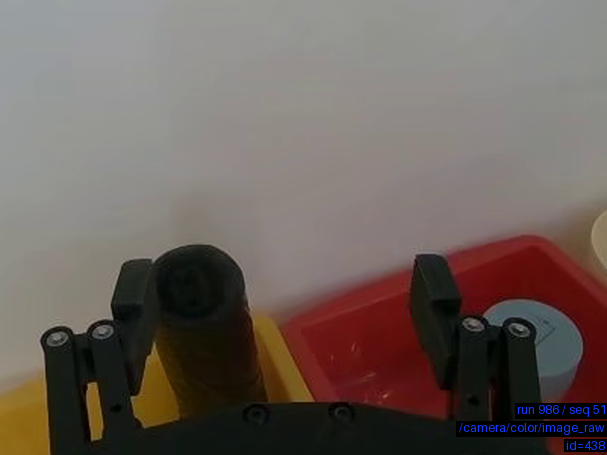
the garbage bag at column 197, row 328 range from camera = 22.5 centimeters
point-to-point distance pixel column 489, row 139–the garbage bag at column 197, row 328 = 20.2 centimeters
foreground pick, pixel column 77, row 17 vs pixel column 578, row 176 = pixel column 77, row 17
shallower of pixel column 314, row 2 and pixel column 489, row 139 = pixel column 314, row 2
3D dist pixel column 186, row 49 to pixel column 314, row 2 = 5.8 centimeters
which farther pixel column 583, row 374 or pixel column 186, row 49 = pixel column 583, row 374
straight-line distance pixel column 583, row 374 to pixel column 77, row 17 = 34.1 centimeters
